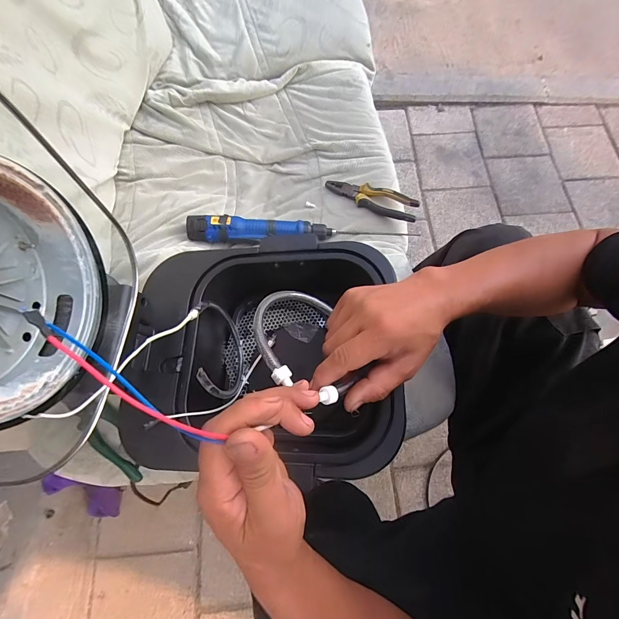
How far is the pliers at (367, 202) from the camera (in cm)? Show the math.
Edges: (324, 183), (419, 205)
Real size parallel to the image plane ≈ 19.8 cm
Size in pixels = √((419 - 324)² + (205 - 183)²) = 98 px
Focal length ≈ 330 px
Depth = focal length × real size / size in pixels = 330 × 19.8 / 98 = 66.7 cm
